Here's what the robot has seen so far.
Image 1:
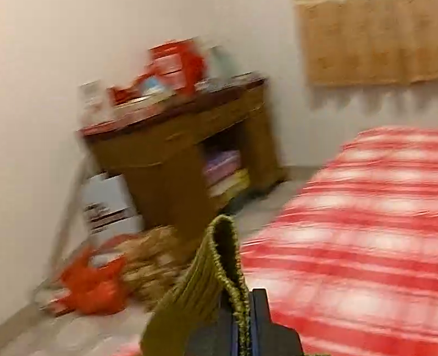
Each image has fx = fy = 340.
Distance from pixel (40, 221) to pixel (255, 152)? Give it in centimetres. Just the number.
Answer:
140
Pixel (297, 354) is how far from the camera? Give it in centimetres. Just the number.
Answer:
8
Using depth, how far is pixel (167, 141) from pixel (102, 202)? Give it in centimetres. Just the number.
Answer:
55
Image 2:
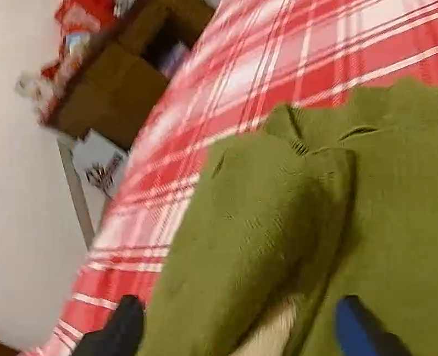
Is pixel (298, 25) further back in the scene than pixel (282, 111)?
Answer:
yes
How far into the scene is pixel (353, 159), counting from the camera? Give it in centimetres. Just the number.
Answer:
16
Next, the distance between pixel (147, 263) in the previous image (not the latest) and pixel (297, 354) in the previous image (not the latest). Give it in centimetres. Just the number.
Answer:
158
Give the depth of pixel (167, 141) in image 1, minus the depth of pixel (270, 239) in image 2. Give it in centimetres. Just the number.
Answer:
151
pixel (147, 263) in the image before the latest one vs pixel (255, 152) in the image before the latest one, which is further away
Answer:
pixel (255, 152) in the image before the latest one
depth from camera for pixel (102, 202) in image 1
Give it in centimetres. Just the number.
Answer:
183
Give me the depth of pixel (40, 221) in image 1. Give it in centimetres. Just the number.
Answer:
166
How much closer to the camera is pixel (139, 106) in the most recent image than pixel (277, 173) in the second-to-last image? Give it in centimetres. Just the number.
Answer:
82
